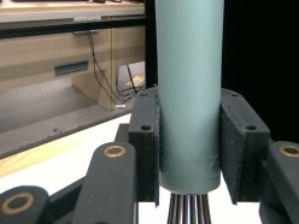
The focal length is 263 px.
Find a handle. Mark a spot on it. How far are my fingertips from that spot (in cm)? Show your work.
Where the fingertips would meet: at (181, 112), depth ~ 11.4 cm
Handle: at (189, 71), depth ~ 9.0 cm
Forward = object depth - fingertip depth = 9.0 - 11.4 = -2.4 cm
Right of the fingertips ~ 0.1 cm
Down from the fingertips ~ -1.6 cm
Total distance = sqrt(forward**2 + right**2 + down**2) = sqrt((-2.4)**2 + 0.1**2 + (-1.6)**2) = 2.9 cm
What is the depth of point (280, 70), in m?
1.123
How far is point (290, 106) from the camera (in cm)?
112.4
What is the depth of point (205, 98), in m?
0.092
